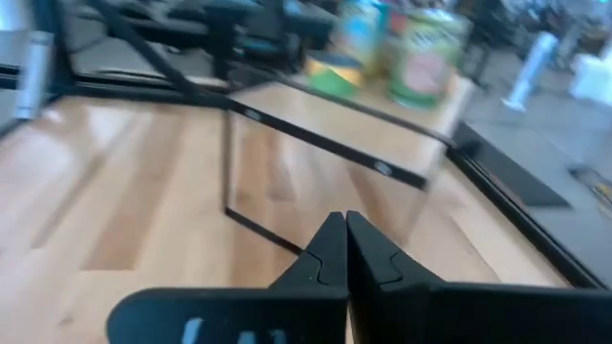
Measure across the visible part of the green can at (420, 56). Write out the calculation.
Real size ≈ 7.0 cm
Opposite edges: (399, 50), (455, 67)
Apparent size = √((455 − 399)² + (67 − 50)²) = 59 px
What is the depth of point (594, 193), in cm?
235.6
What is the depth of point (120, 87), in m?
0.605
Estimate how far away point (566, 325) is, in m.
0.035
